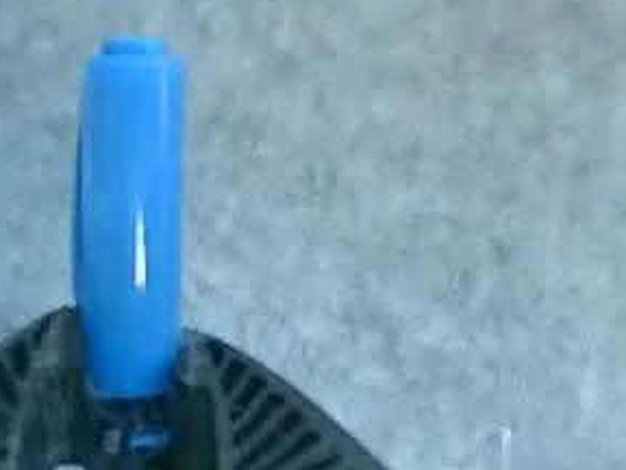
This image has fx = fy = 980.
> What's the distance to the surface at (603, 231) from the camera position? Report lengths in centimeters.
24.2 cm
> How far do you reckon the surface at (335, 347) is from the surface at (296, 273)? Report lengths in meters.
0.019 m
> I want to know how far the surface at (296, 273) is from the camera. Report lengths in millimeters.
229 mm
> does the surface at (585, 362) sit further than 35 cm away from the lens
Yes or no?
No
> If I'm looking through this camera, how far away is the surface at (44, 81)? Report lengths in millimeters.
229 mm
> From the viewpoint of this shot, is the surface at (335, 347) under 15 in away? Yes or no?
Yes
